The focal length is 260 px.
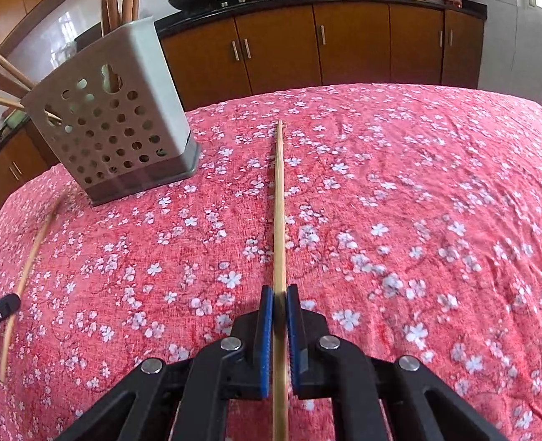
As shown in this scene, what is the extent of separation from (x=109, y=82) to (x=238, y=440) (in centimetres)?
23.4

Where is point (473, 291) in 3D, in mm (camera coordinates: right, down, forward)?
(113, 39, 107)

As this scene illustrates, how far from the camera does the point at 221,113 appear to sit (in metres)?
0.296

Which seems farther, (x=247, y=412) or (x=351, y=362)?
(x=247, y=412)

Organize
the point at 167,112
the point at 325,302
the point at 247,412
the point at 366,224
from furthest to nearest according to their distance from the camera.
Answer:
the point at 167,112, the point at 366,224, the point at 325,302, the point at 247,412

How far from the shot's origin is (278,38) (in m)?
1.033

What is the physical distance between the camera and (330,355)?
70 millimetres

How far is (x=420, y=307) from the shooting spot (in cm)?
11.0

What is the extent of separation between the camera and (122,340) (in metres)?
0.126

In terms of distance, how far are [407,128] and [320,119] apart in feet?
0.298

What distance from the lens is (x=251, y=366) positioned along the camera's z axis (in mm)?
71

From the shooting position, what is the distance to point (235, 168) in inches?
8.43

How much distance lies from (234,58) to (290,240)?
1.260m

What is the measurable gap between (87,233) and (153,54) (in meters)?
0.170

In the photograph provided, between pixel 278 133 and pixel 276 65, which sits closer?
pixel 278 133

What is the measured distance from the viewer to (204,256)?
0.158m

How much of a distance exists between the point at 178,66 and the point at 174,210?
48.63 inches

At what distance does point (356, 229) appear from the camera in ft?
0.494

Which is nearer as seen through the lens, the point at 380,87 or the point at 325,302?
the point at 325,302

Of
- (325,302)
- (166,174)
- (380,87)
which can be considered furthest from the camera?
(380,87)

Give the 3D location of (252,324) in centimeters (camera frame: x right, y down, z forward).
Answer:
(-0.7, 4.0, 9.3)

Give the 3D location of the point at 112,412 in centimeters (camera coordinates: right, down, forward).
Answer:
(-4.4, 5.2, 4.5)

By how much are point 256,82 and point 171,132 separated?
47.43 inches
